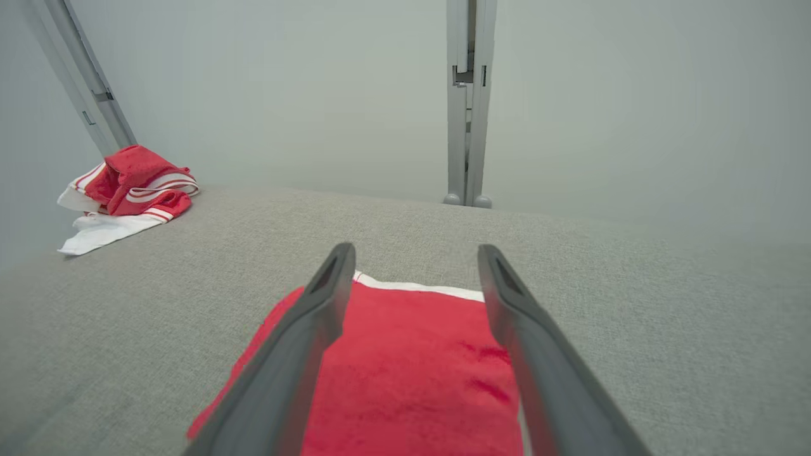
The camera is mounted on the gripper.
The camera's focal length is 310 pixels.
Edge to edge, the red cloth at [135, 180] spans 12.8 cm.
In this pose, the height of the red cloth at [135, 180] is 7.7 cm.
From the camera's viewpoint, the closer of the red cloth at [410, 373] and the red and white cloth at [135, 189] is the red cloth.
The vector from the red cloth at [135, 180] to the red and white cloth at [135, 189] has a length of 1.3 cm.
